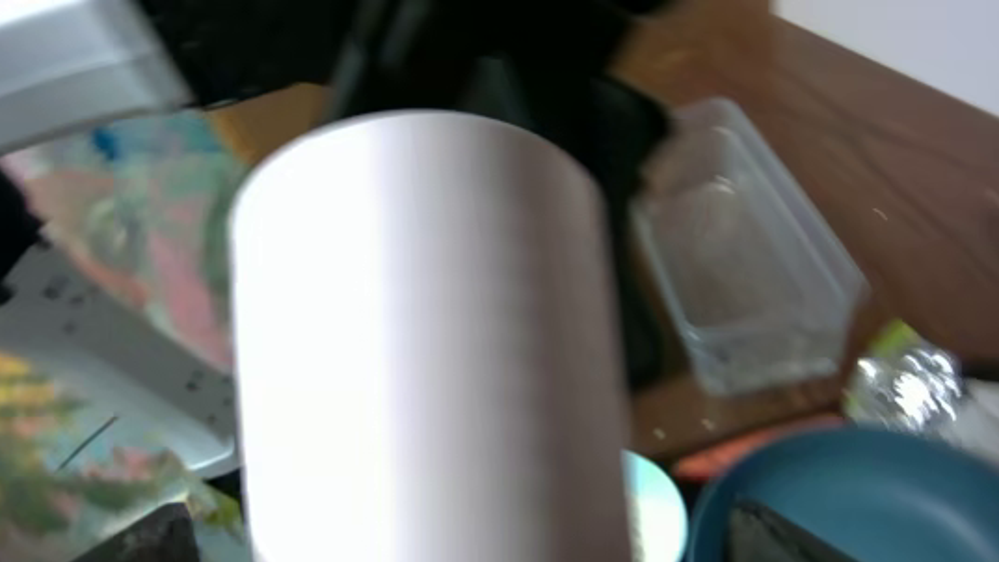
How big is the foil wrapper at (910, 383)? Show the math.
Real size ≈ 6.4 cm
Edge pixels: (884, 424), (934, 346)
Size in pixels = √((934 − 884)² + (424 − 346)²) = 93 px
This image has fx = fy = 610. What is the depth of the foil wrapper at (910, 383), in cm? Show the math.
Distance = focal length × real size / size in pixels = 610 × 6.4 / 93 = 42.0 cm
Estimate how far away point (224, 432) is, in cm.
43.8
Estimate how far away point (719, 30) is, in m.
0.92
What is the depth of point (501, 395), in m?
0.08
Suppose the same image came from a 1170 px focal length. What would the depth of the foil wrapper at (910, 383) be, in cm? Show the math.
Distance = focal length × real size / size in pixels = 1170 × 6.4 / 93 = 80.5 cm
